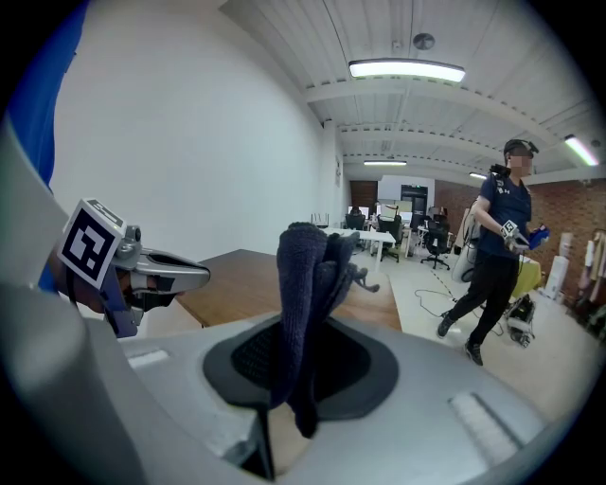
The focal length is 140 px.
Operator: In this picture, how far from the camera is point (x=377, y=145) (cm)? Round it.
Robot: Roughly 317 centimetres.
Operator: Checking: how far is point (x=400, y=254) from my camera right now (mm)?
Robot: Roughly 3328 millimetres.
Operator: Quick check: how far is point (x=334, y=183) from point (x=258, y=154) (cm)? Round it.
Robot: Roughly 188 centimetres.
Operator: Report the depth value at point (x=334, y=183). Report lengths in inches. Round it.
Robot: Roughly 104 inches.
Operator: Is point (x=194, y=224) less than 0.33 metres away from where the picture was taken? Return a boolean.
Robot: False
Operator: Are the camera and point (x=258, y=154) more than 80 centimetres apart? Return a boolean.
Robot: True
